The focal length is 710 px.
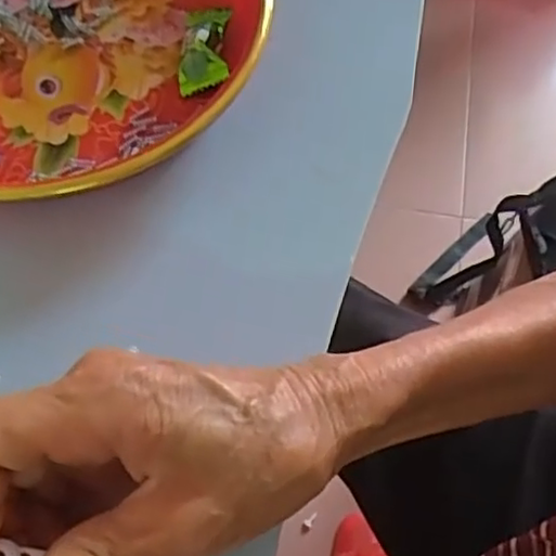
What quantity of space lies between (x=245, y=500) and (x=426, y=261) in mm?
1001

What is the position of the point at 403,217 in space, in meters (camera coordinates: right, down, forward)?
(0.208, -0.098, 1.183)

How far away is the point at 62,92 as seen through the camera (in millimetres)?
344

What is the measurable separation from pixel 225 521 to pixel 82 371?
0.199 feet

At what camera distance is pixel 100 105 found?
34.1 centimetres

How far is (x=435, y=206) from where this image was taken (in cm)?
124.1

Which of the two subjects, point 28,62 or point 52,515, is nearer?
point 52,515

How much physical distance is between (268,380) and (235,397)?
16mm

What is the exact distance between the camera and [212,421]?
209 millimetres

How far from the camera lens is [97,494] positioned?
0.234 meters

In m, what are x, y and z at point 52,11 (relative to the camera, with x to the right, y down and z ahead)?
(-0.113, -0.133, 0.365)

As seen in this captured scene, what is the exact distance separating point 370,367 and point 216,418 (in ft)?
0.196

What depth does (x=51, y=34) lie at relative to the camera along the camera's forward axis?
35.9 centimetres

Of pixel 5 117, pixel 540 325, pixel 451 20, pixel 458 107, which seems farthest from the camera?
pixel 451 20

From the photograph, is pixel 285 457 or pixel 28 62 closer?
pixel 285 457

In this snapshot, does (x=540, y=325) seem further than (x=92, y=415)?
Yes

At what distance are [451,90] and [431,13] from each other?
0.234 m

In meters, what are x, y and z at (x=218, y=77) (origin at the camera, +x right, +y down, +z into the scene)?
(-0.028, -0.093, 0.338)

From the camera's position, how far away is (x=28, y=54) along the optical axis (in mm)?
351

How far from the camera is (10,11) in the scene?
365 mm

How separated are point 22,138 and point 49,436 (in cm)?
18.2

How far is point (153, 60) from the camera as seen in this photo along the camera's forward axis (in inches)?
13.95

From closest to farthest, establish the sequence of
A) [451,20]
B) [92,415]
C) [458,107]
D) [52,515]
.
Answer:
[92,415], [52,515], [458,107], [451,20]
